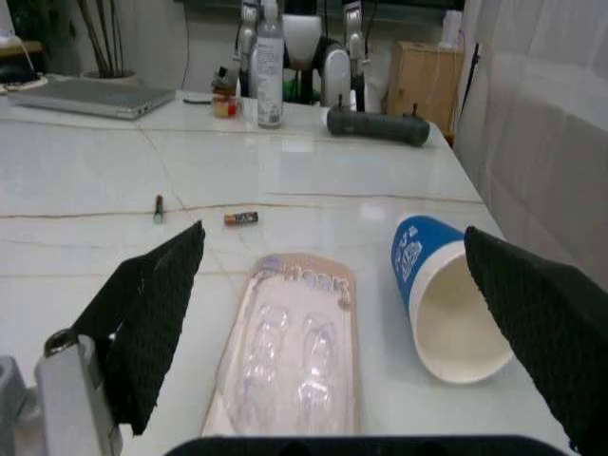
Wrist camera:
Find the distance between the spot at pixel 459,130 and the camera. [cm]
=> 203.5
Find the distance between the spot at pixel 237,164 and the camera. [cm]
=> 52.8
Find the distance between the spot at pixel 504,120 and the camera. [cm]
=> 151.7
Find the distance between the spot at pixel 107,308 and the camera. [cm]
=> 7.5
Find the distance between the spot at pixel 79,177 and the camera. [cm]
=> 46.8
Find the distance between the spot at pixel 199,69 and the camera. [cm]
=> 248.2
